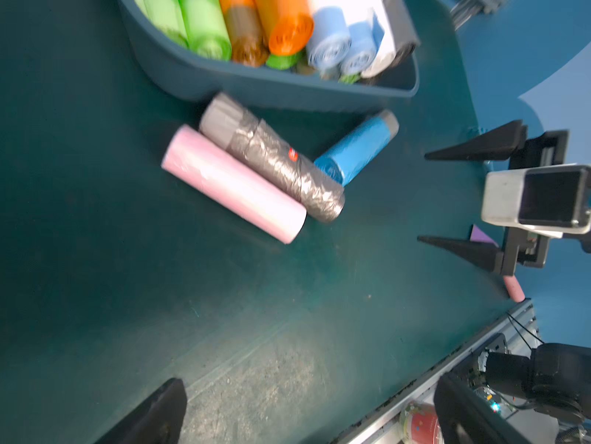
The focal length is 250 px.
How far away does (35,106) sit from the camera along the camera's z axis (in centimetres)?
19.3

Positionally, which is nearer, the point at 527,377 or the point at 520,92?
the point at 527,377

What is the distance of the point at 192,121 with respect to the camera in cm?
24.7

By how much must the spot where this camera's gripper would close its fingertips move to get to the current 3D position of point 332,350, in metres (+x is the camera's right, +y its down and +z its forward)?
(0.037, 0.080, 0.180)

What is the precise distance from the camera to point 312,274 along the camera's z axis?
0.279 meters

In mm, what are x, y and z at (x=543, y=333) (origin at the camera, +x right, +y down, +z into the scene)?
(608, 253, 556)

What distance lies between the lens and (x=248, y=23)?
0.247 m

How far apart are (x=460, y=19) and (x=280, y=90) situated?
2.265ft

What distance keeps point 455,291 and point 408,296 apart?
134mm

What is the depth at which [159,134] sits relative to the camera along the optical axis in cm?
23.0

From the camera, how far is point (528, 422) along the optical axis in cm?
46.0

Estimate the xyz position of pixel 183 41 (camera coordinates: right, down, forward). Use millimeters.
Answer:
(-93, -141, 224)

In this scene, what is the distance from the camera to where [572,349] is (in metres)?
0.322

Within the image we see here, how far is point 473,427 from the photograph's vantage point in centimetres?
6.5

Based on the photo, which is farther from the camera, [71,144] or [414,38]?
[414,38]

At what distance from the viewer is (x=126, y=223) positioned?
0.667 ft

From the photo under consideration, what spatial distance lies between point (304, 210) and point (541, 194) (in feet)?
0.606

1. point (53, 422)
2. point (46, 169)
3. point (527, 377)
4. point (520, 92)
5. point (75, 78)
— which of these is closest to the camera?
point (53, 422)

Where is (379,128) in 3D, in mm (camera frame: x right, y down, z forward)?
(112, -114, 330)

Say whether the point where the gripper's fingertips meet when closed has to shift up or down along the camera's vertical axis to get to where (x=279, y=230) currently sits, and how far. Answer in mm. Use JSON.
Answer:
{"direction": "up", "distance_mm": 48}

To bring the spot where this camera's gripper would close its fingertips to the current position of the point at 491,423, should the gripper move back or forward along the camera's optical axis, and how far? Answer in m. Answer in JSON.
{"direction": "back", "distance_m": 0.029}

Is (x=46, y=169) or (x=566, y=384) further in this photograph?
(x=566, y=384)

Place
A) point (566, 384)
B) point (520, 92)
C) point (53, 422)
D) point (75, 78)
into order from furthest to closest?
point (520, 92) → point (566, 384) → point (75, 78) → point (53, 422)

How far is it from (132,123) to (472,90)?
75.6 centimetres

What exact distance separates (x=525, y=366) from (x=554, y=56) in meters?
0.586

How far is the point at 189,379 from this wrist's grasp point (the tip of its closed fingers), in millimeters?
155
